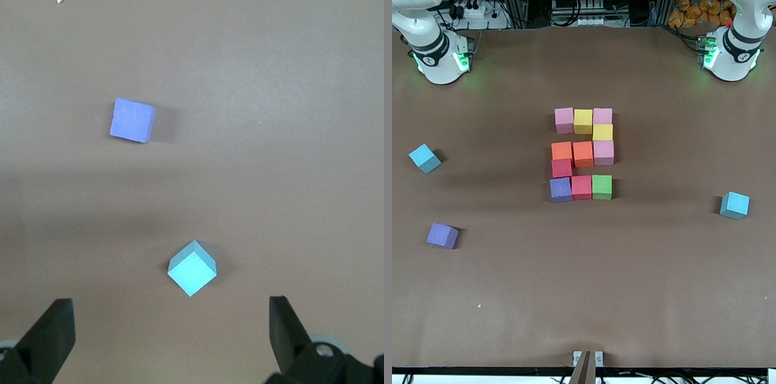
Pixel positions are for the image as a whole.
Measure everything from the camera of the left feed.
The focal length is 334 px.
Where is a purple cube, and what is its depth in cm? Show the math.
Pixel: (133, 120)
Edge pixels: (112, 116), (152, 125)
Size in the image = √((152 - 112)² + (125 - 116)²) = 41 px
Actual size ≈ 6.4 cm
Distance from the camera = focal length · actual size / size in the image = 334 · 6.4 / 41 = 52.1 cm
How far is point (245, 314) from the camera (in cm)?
63.9
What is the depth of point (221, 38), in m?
0.557
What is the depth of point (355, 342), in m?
0.646
